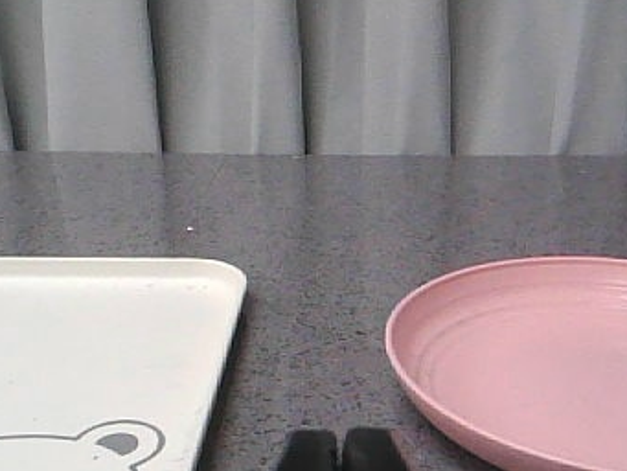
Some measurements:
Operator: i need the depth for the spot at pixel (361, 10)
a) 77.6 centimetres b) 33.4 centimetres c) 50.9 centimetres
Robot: a) 77.6 centimetres
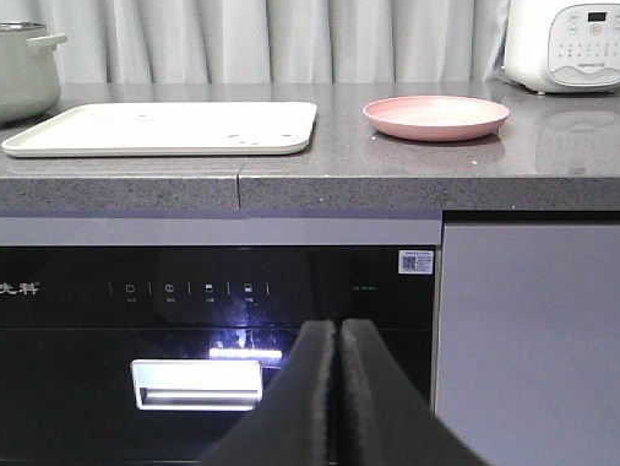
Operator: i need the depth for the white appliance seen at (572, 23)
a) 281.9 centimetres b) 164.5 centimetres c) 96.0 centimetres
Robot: c) 96.0 centimetres
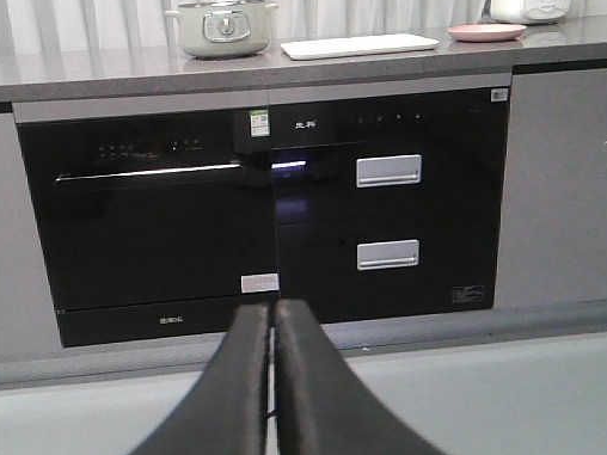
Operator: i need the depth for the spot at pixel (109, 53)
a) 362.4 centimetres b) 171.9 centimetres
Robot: b) 171.9 centimetres
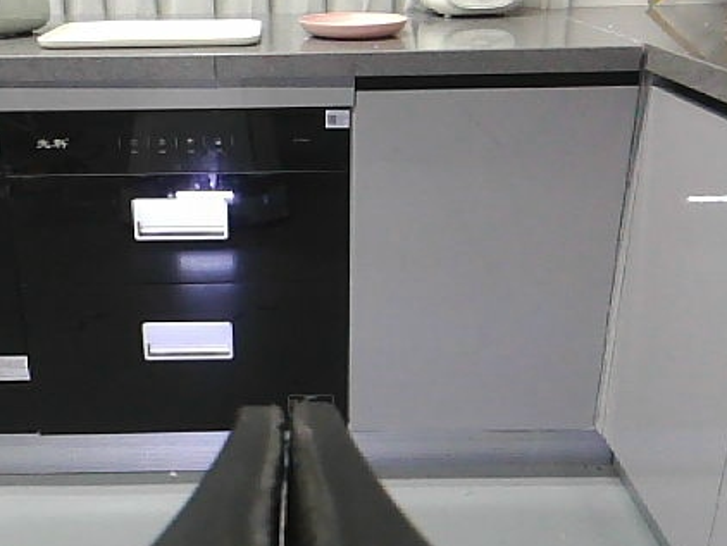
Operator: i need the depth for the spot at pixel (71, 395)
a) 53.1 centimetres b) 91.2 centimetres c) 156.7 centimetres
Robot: c) 156.7 centimetres
